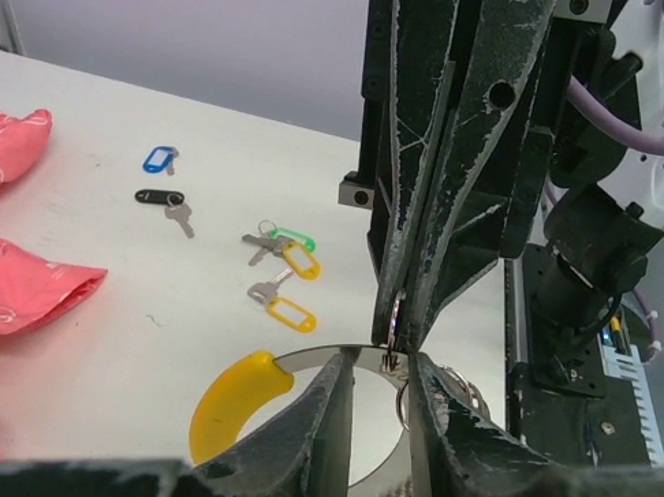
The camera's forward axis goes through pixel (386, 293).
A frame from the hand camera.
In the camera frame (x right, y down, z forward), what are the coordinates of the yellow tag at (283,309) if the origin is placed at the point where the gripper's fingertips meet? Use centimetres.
(-9.0, -0.5, 33.1)
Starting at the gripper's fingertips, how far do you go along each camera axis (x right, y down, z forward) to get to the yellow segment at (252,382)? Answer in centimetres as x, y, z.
(-3.9, 0.8, 1.6)
